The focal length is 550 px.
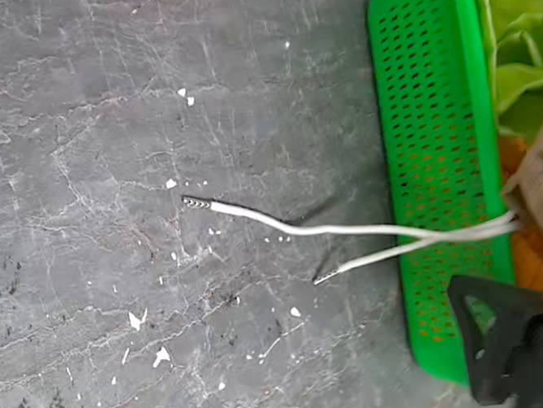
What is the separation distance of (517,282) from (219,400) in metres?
0.204

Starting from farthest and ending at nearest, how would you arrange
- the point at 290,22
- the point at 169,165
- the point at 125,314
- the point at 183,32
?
the point at 290,22 > the point at 183,32 > the point at 169,165 > the point at 125,314

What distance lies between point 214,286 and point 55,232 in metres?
0.103

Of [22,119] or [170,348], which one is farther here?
[170,348]

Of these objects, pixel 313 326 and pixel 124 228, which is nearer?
pixel 124 228

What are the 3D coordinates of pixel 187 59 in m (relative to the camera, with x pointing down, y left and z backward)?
(-0.080, 0.053, -0.331)

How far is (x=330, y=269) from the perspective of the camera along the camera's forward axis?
1.313ft

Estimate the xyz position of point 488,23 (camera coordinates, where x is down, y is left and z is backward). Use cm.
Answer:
(-10.6, -13.3, -38.3)

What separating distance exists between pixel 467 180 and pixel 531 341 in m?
0.125

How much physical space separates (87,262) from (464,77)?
28.2 cm

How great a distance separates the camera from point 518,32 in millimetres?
421

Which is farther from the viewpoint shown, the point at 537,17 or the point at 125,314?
the point at 537,17

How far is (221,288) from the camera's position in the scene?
0.322 metres

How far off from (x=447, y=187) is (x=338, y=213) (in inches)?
3.03

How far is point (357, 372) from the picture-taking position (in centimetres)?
40.5

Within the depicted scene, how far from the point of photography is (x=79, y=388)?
0.803 ft

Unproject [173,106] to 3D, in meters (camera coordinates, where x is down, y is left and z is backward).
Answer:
(-0.052, 0.059, -0.317)

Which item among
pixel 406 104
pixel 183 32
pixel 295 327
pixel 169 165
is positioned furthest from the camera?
pixel 406 104

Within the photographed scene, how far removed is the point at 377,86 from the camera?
1.537 ft

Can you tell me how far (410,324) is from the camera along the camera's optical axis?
45.1cm

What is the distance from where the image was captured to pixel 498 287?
338mm

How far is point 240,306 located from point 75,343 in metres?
0.112

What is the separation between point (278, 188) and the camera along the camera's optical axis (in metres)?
0.373
